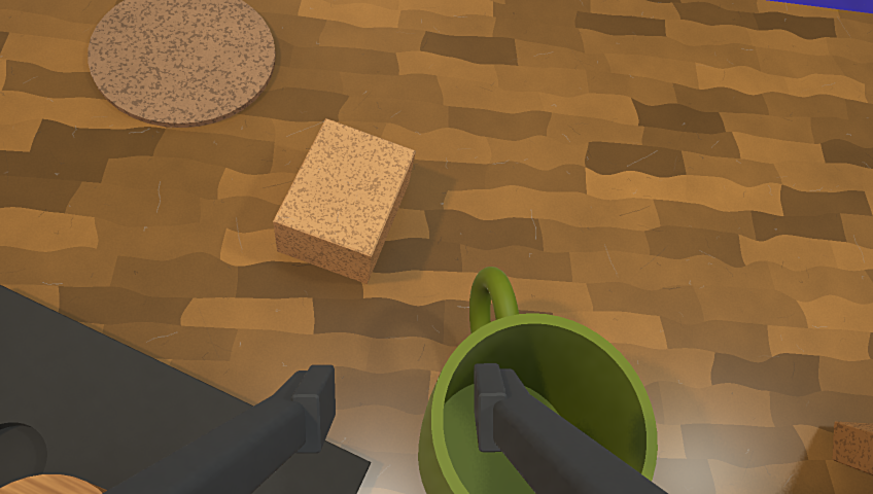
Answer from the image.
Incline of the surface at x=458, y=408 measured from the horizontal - 0°
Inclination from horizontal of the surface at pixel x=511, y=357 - 86°
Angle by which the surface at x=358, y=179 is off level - 0°
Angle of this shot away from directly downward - 27°
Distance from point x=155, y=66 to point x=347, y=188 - 14 centimetres
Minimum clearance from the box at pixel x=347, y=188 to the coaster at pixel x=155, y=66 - 5 centimetres
